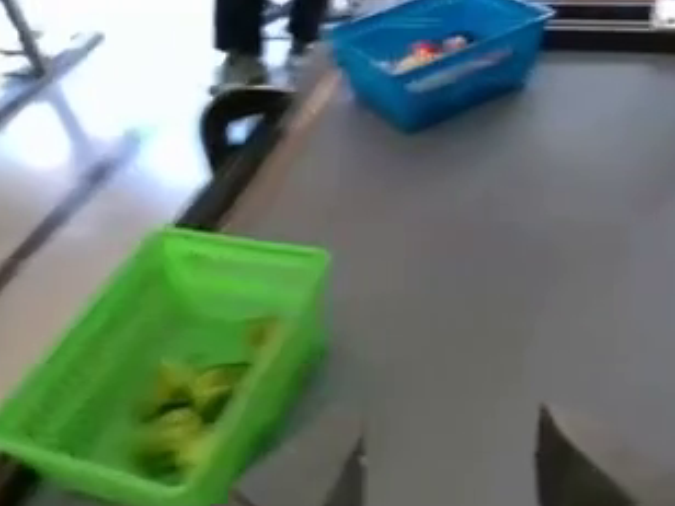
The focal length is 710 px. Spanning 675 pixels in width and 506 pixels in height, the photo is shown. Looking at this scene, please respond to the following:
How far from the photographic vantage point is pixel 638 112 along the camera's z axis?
1.760ft

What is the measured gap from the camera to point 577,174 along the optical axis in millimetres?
491

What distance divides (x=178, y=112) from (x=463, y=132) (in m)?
2.24

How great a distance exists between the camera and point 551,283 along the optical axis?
0.41 meters

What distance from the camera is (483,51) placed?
552 millimetres

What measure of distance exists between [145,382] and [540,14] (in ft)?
1.36

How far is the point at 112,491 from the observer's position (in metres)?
0.31

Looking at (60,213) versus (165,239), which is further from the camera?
(60,213)

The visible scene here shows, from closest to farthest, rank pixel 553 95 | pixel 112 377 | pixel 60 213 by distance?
pixel 112 377 → pixel 553 95 → pixel 60 213

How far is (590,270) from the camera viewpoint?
415 millimetres

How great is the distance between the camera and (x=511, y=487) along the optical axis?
315mm

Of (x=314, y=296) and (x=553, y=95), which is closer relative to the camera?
(x=314, y=296)

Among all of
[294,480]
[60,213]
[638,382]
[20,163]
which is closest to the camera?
[294,480]

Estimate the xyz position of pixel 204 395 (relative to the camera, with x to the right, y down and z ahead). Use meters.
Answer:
(-0.066, 0.072, 0.358)

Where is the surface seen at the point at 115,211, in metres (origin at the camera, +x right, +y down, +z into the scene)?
(-0.666, -0.121, 2.214)

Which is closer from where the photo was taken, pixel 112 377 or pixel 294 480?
pixel 294 480

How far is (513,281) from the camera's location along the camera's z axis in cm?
42.0

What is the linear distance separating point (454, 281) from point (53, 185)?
2220 millimetres

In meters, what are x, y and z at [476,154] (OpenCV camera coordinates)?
(0.104, -0.073, 0.529)

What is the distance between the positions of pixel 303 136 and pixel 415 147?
9.7 cm

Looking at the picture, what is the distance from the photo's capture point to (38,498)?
35.9 cm

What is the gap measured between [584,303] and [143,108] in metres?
2.54

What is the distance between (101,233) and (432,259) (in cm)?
185.0
